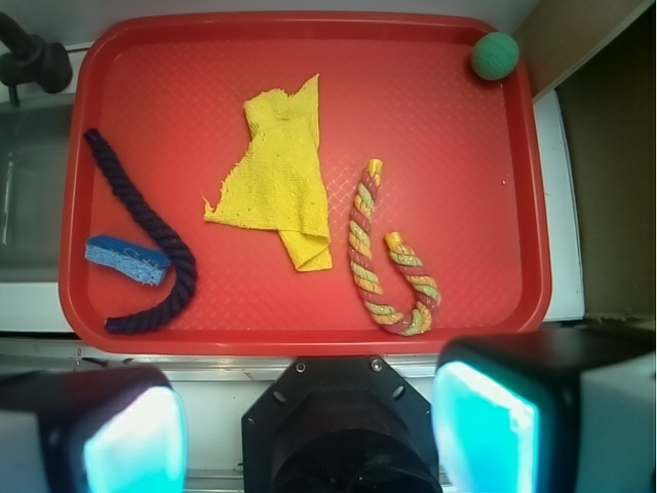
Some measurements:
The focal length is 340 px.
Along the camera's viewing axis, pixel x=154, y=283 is 25.5 centimetres out.
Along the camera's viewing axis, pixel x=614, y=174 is 25.3 centimetres out.
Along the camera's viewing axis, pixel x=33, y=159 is 29.4 centimetres out.
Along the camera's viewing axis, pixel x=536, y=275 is 27.8 centimetres out.
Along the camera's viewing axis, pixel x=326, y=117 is 29.3 centimetres out.
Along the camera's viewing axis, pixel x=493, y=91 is 29.9 centimetres out.
